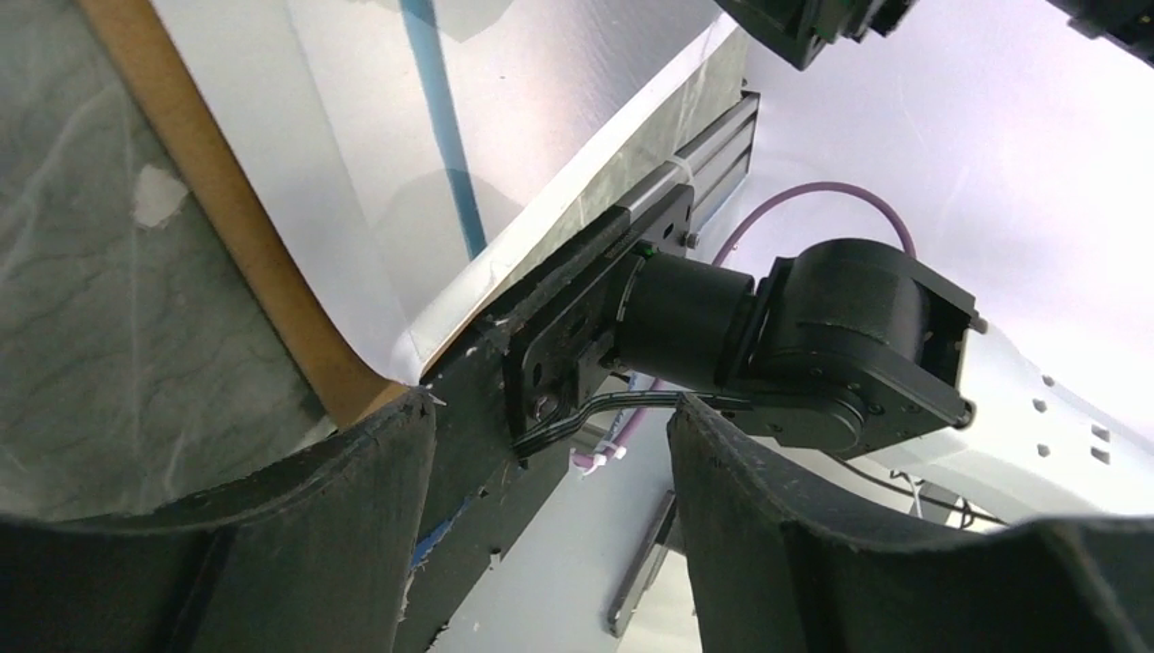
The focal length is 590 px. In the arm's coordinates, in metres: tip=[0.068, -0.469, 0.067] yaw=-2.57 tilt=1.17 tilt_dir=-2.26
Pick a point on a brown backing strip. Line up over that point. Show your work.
Brown backing strip: pixel (354, 391)
Where the gripper would land: (402, 352)
Error right in the picture ≈ -0.018 m
Error up in the picture ≈ -0.002 m
Picture right, in the arm's axes = (cos(yaw), sin(yaw)) = (cos(-2.57), sin(-2.57)) = (-0.841, -0.541)
Picture up, in the arm's axes = (-sin(yaw), cos(yaw)) = (0.541, -0.841)
Move = error right · picture right + error up · picture up = -0.018 · (-0.841, -0.541) + (-0.002) · (0.541, -0.841) = (0.014, 0.011) m
Goal = tip + move = (0.068, -0.469) + (0.014, 0.011) = (0.082, -0.458) m
Distance to move = √(0.014² + 0.011²) = 0.018 m
Lined up already (within 0.02 m)? 0.018 < 0.02, so yes
